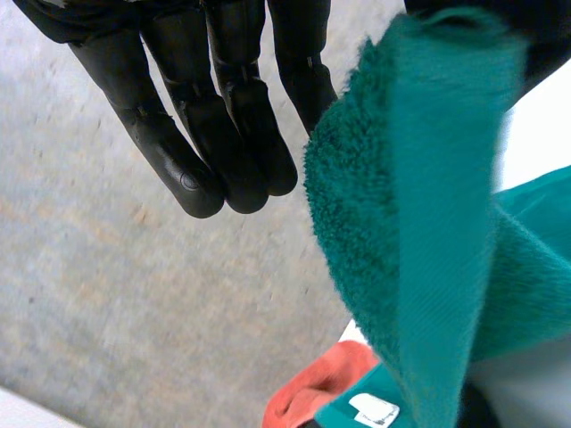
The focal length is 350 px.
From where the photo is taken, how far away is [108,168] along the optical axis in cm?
56.4

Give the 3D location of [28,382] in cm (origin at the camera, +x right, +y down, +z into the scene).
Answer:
(-39.8, 25.6, 53.7)

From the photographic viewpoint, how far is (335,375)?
47.5 cm

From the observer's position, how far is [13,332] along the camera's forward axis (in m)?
0.53

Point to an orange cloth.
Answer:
(312,388)

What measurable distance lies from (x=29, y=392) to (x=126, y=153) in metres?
0.40

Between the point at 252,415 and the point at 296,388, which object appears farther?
the point at 252,415

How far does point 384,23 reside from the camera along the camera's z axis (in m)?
0.68

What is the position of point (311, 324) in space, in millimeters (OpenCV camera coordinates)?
(46, 194, 634)

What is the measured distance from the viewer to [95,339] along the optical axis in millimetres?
556

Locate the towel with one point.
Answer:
(419, 205)

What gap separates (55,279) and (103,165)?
0.20 meters

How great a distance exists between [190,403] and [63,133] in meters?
0.49

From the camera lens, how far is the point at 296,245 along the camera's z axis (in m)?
0.63

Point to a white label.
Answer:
[375, 410]

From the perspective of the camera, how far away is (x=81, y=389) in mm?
551

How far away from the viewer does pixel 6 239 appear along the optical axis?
535mm

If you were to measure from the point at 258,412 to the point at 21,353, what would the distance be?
39.0cm

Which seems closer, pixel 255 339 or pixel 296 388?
pixel 296 388
